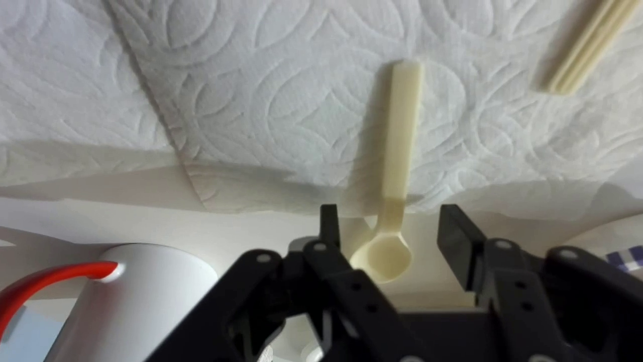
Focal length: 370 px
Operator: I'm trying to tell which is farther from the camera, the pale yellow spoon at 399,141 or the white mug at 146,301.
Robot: white mug
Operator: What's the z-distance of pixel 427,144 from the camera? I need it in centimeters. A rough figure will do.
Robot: 15
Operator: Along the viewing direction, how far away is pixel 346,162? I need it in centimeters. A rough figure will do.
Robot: 16
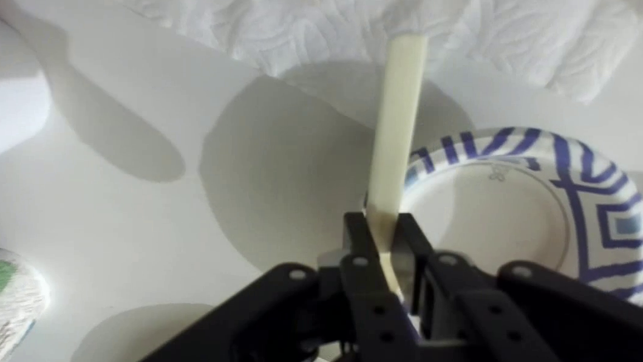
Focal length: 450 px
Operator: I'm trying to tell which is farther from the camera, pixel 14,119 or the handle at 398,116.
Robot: pixel 14,119
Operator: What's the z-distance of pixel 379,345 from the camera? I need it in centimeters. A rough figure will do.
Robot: 9
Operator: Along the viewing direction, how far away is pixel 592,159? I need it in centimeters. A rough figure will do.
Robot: 20
